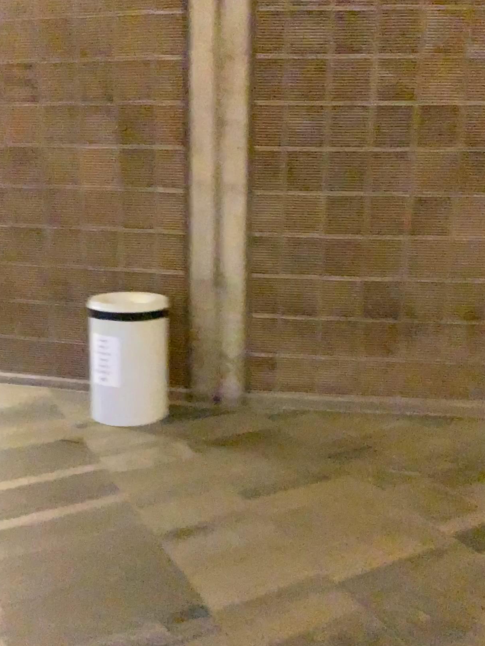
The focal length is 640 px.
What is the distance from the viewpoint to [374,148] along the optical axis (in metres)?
3.70

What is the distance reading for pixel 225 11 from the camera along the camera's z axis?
360 centimetres

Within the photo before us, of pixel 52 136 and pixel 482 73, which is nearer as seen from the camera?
pixel 482 73

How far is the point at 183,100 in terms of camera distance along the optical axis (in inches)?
146

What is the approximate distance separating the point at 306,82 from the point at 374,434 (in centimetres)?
206

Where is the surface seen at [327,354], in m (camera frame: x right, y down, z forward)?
(0.53, 0.20, 3.99)

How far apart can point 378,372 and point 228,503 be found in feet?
5.19

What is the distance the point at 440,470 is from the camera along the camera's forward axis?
3116mm

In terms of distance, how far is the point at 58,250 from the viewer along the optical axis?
13.5ft

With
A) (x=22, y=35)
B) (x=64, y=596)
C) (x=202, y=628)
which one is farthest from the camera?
(x=22, y=35)

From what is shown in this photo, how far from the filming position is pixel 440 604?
2124mm

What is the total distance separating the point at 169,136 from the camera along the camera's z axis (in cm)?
380

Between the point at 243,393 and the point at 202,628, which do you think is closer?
the point at 202,628

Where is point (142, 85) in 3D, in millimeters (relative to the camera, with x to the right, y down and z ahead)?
(-596, -1411, 3772)

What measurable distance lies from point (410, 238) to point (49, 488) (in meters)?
2.43

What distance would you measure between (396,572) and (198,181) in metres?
2.44

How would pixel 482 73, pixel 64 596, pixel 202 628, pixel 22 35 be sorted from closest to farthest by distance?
pixel 202 628, pixel 64 596, pixel 482 73, pixel 22 35

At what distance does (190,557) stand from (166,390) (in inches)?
67.4

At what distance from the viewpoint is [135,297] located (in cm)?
380

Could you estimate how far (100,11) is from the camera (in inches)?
147

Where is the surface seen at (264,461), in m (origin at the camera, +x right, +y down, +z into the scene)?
(0.11, 0.69, 3.20)

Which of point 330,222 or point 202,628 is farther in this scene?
point 330,222

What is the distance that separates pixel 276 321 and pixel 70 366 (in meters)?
1.44
